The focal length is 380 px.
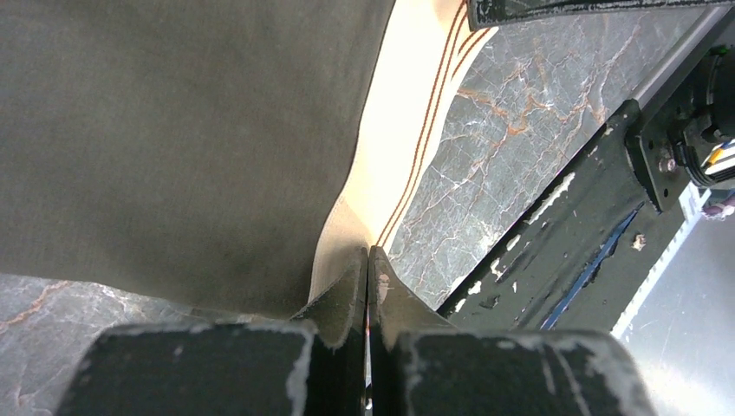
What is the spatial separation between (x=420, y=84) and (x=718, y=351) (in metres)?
0.393

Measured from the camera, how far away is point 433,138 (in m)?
0.167

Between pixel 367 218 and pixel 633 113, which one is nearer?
pixel 367 218

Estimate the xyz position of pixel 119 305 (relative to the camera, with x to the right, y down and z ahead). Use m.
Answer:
(-0.082, 0.031, 0.119)

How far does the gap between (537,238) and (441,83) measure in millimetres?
107

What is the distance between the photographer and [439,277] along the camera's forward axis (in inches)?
7.09

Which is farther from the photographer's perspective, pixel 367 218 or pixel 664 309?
pixel 664 309

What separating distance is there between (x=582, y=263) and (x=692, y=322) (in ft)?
0.552

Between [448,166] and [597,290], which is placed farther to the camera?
[597,290]

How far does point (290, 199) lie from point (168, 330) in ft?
0.342

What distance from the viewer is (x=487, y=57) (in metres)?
0.181

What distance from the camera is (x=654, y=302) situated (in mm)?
277

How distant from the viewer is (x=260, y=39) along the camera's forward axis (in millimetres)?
124

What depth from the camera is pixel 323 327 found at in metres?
0.076

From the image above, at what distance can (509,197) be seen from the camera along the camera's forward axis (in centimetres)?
19.7

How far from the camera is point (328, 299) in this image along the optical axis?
0.094 m

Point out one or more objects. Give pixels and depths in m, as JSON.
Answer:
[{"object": "waistband", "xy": [407, 113], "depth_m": 0.158}, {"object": "black base rail", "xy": [563, 225], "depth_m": 0.221}]

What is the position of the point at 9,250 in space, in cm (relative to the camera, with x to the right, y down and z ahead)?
(-10.0, 1.2, 10.3)
